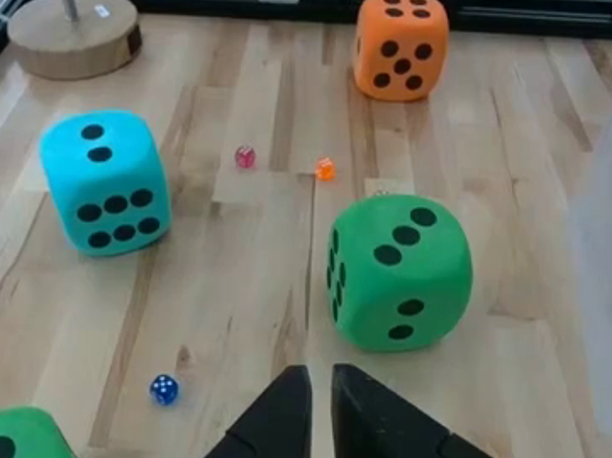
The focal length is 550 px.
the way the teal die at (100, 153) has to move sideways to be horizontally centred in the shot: right.
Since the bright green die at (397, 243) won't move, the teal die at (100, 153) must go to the right in the image to meet it.
